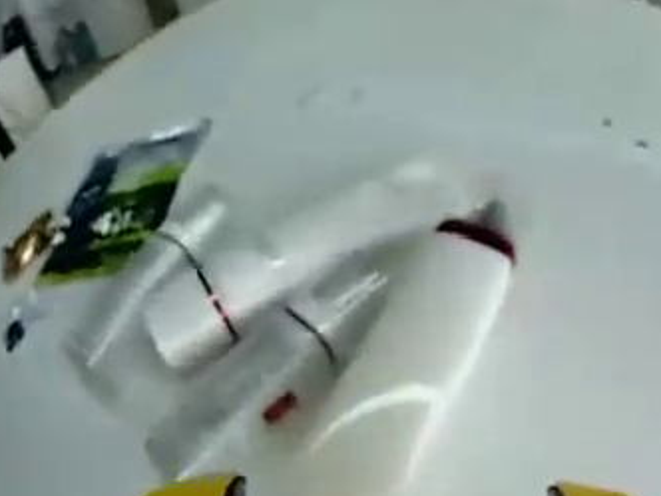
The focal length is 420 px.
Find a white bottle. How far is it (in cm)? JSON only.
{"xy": [381, 417], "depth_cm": 13.2}
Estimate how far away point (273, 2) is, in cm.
55.0
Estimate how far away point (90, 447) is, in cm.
16.3
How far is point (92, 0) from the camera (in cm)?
214.4
